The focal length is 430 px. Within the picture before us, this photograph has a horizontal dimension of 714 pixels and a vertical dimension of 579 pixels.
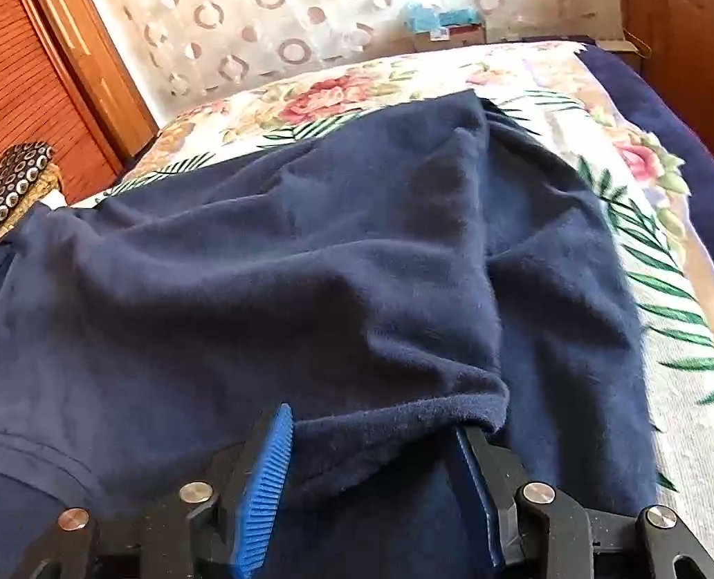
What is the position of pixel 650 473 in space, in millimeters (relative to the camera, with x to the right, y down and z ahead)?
(84, 52, 97)

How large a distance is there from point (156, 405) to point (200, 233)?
0.082 meters

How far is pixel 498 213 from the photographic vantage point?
0.582 feet

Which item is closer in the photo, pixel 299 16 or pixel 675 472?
pixel 675 472

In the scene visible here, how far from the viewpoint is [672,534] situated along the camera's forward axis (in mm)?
58

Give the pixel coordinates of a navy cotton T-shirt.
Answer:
(244,276)

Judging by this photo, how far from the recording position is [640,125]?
0.673m

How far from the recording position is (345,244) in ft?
0.526

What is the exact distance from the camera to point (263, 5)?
1.681 metres

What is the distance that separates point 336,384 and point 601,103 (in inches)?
35.80

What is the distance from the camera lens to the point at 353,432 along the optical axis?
115 mm

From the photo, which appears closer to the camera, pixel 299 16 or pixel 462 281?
pixel 462 281

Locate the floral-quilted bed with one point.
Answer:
(680, 276)

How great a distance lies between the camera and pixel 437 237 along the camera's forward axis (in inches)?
6.39

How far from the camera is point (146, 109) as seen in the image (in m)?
2.106

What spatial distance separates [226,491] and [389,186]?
0.152 metres

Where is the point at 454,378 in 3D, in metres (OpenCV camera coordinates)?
(0.027, 0.025, 0.118)

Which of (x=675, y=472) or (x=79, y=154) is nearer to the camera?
(x=675, y=472)

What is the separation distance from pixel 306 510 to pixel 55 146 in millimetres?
1322
